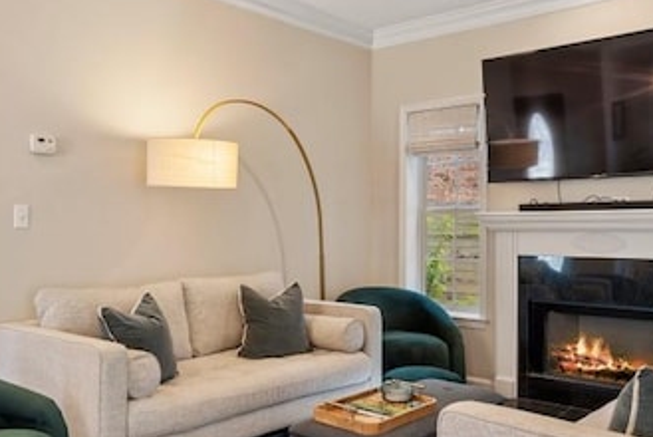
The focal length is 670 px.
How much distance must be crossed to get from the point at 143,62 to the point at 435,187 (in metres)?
2.42

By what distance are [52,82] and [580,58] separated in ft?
10.5

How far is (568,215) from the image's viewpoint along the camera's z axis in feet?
14.2

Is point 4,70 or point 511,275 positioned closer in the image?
point 4,70

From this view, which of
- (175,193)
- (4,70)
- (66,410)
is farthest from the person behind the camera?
(175,193)

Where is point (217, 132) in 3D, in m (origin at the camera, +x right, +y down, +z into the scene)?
(-0.72, -0.56, 4.39)

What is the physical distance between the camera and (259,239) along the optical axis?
465cm

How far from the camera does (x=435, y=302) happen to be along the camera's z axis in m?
4.96

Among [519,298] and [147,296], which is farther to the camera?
[519,298]

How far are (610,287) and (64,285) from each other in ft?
10.7

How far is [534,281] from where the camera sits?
178 inches

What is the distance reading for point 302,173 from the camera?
5.00 metres

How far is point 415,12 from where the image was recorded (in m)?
5.02

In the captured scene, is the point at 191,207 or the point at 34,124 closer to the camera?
the point at 34,124

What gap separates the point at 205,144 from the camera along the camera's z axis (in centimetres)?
380

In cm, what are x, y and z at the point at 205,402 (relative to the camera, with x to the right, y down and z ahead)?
(-55, 84, 299)

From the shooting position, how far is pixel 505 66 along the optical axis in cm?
471

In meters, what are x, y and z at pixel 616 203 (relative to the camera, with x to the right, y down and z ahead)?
(1.78, -0.09, 4.21)

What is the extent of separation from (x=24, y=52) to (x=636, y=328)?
154 inches

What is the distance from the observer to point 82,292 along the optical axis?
11.0 ft

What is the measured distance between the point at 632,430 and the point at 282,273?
11.1 ft

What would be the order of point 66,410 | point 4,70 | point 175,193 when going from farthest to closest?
point 175,193, point 4,70, point 66,410

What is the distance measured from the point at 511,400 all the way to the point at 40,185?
3.29m
